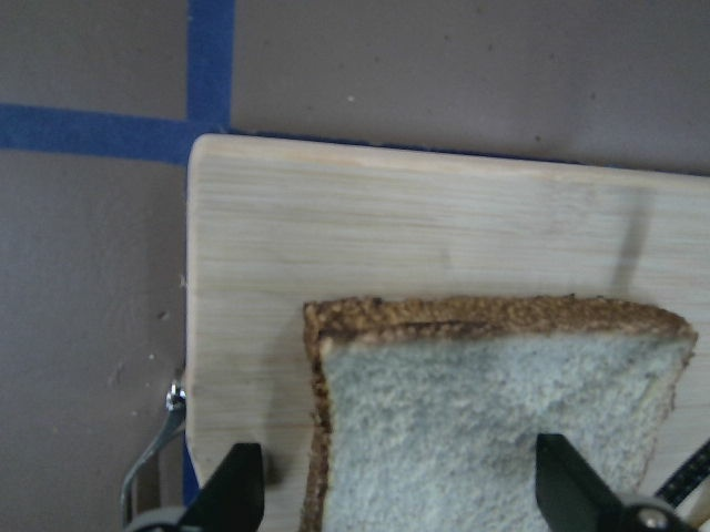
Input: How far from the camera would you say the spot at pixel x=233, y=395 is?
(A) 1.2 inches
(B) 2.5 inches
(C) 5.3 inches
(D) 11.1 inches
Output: (C) 5.3 inches
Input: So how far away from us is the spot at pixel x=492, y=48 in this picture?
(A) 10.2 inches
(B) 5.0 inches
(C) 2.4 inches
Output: (B) 5.0 inches
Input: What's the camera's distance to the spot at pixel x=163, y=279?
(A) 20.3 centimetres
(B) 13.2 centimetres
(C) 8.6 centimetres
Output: (B) 13.2 centimetres
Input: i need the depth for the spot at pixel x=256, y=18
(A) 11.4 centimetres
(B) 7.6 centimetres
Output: (A) 11.4 centimetres
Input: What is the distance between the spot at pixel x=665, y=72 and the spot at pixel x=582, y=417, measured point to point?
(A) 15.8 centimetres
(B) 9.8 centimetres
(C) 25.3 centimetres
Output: (B) 9.8 centimetres
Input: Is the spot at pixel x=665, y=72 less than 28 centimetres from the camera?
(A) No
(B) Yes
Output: (B) Yes
